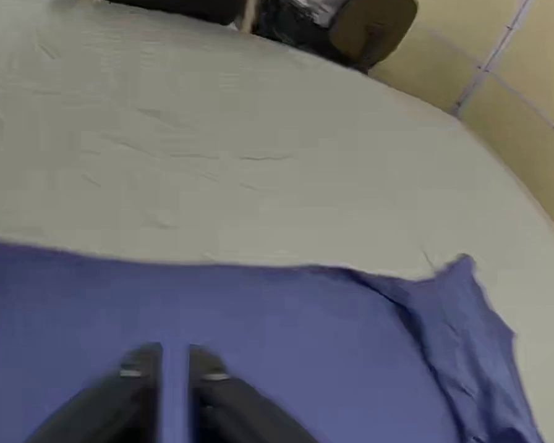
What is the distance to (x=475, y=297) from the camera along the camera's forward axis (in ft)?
1.411

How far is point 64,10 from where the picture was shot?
0.531 m

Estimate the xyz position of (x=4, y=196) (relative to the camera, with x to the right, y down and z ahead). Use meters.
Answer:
(-0.219, -0.017, 0.224)

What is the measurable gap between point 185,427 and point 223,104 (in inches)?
16.89

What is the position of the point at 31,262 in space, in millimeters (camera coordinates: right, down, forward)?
(-171, 33, 206)

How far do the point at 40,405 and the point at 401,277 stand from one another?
37.3 centimetres

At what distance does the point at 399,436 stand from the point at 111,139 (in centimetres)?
39.6

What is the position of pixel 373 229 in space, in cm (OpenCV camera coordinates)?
(12.3, 1.1, 44.0)

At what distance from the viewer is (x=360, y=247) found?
15.77 inches

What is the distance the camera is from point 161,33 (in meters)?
0.612

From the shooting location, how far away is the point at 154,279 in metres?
0.251

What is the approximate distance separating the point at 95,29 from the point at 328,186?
19.39 inches

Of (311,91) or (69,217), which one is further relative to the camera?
(311,91)

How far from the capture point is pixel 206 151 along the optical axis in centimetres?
39.1

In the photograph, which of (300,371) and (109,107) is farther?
(109,107)

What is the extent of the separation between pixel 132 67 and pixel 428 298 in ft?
1.654

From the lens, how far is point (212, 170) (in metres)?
0.371

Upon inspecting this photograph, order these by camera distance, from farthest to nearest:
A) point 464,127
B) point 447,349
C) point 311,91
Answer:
point 464,127, point 311,91, point 447,349

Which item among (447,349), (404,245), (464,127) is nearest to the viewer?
(447,349)

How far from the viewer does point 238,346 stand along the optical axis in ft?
0.815

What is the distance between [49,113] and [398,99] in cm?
99.8

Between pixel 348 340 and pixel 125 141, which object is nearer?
pixel 348 340

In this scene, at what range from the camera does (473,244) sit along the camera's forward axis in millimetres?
563
